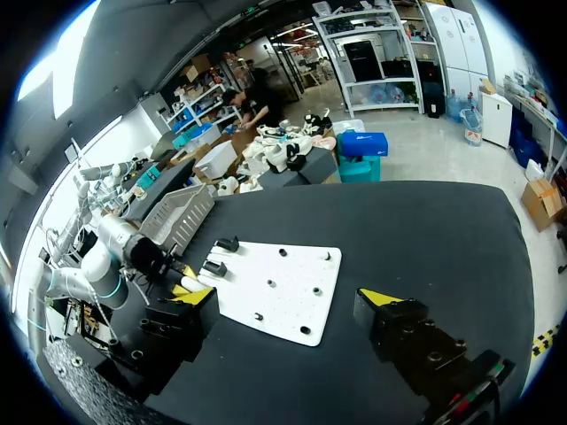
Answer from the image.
How far off is the spot at 294,91 from whoever took this picture?
[A] 4.3 meters
[B] 2.0 meters
A
How far off is the spot at 295,109 from whoever took this picture?
[A] 7.0 meters
[B] 1.2 meters
[C] 2.2 meters
[D] 3.9 meters
D
How far off is the spot at 330,217 from whoever took this picture?
[A] 1.8 meters
[B] 0.4 meters
[C] 1.0 meters
[D] 0.6 meters
B
How far off is the spot at 326,213 from whoever took this picture?
[A] 0.2 meters
[B] 0.4 meters
B
How far off is the spot at 397,117 from whoever took this picture?
[A] 1.1 meters
[B] 2.1 meters
B
How far off is the spot at 166,82 from whoever took this picture?
[A] 5.5 meters
[B] 17.9 meters
[C] 3.1 meters
[D] 10.0 meters
C
Between the spot at 330,217 and the spot at 295,109, what's the distance?
[A] 2.0 meters
[B] 4.5 meters
B
How distant is the spot at 397,117 from the spot at 294,91?
[A] 11.6 meters
[B] 21.6 meters
[C] 6.2 meters
[D] 3.3 meters
D
